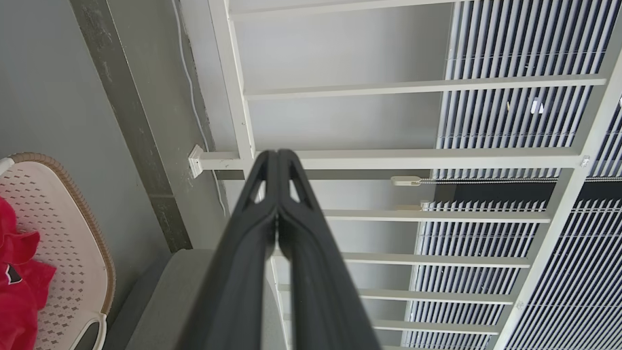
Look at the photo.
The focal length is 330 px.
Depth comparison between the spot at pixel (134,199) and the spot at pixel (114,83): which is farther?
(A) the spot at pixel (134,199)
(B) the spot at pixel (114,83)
A
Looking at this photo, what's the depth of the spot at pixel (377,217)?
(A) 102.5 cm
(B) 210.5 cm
A
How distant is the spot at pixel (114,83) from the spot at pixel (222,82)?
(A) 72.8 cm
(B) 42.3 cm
B
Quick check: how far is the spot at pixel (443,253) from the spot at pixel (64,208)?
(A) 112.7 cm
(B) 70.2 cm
A
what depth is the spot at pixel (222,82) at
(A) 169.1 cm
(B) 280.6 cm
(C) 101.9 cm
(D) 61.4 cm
C
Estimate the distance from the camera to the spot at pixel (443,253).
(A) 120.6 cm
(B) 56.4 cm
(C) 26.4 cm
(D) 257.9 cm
A
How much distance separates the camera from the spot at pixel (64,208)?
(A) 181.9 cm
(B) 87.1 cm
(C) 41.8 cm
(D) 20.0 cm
C
